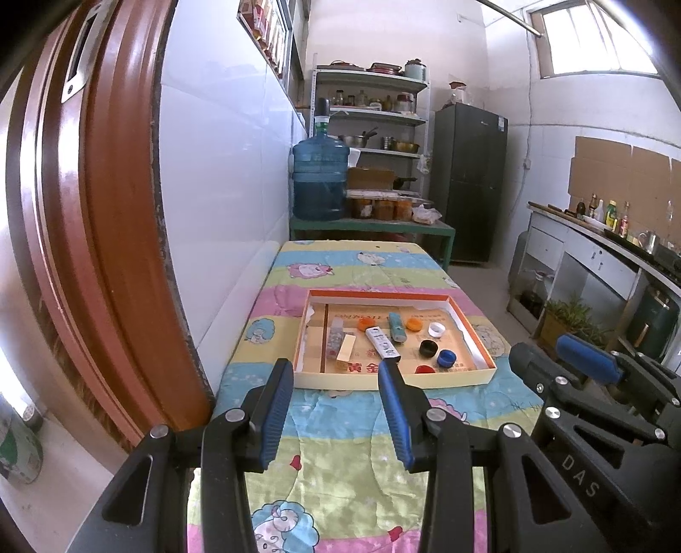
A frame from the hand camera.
Q1. closer one? the point at 309,118 / the point at 223,409
Options: the point at 223,409 | the point at 309,118
A1. the point at 223,409

Q2. What's farther from the viewpoint: the point at 458,385 or the point at 327,301?
Options: the point at 327,301 | the point at 458,385
A2. the point at 327,301

Q3. How far off is the point at 484,252 from the point at 309,118?
Options: 113.7 cm | 63.4 cm | 203.7 cm | 365.2 cm
A3. 203.7 cm

Q4. Which is the far one, the point at 359,118 or the point at 178,340?
Options: the point at 359,118 | the point at 178,340
A4. the point at 359,118

Q5. Tell me the distance from the viewpoint to the point at 484,252.
Options: 222.5 cm | 145.7 cm
A5. 222.5 cm

Q6. How far are the point at 223,409 and the point at 327,301 from each other?
Options: 17.8 cm | 6.3 cm | 30.0 cm | 10.6 cm
A6. 30.0 cm

